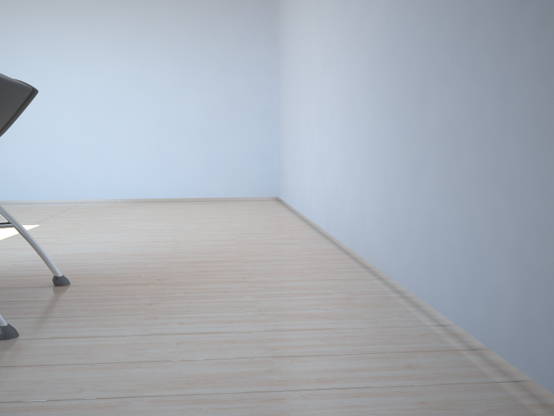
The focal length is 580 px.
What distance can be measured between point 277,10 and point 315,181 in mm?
3010

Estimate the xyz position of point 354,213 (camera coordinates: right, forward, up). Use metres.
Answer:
(0.44, 3.32, -0.03)

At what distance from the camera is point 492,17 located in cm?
171

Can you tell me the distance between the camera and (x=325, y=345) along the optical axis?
6.20 feet

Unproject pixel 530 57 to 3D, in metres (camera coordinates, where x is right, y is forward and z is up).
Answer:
(0.65, 1.52, 0.39)

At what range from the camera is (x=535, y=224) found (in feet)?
4.94

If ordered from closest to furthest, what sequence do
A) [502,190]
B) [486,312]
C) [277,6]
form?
1. [502,190]
2. [486,312]
3. [277,6]

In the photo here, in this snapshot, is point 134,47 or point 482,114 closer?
point 482,114

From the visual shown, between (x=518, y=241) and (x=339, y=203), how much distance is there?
213 centimetres

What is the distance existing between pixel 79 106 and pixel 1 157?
1068mm

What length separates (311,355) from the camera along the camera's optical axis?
1.79 meters

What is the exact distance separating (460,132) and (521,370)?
778 mm

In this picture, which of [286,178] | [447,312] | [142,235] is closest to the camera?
[447,312]

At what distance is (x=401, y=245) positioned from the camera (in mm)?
2530

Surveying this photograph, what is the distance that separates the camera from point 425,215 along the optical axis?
88.5 inches

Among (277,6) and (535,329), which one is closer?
(535,329)

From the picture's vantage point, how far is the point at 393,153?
2.63 metres

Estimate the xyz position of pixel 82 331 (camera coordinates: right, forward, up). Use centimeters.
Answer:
(-69, 202, -44)

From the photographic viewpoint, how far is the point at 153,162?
6.70 metres

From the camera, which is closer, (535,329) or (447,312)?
(535,329)

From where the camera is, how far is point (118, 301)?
2406 mm

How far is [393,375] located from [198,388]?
552mm

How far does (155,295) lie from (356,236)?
1.28m
